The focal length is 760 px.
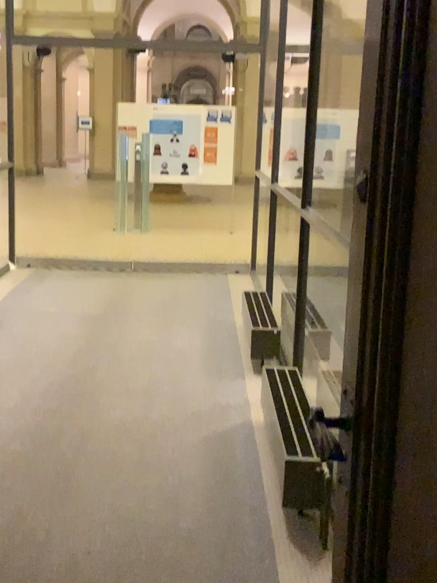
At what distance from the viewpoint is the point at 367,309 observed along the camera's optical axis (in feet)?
4.42

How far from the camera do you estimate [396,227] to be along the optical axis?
119cm

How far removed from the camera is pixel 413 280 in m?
1.14

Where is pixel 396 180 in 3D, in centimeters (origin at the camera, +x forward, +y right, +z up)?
(118, 27, 17)

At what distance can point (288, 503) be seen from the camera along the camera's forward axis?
127 inches

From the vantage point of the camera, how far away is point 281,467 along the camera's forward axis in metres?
3.34

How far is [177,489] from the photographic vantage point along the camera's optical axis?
11.4 ft

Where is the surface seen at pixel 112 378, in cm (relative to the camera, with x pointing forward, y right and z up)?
(480, -66, -54)

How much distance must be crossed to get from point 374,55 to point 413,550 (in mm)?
809

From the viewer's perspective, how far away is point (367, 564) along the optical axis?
1.35 m

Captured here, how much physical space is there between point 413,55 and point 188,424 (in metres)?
3.30

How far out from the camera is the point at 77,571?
9.21 ft

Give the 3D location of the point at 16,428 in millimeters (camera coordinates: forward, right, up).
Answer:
(4015, -1060, -714)

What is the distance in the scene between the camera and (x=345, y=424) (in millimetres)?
1481
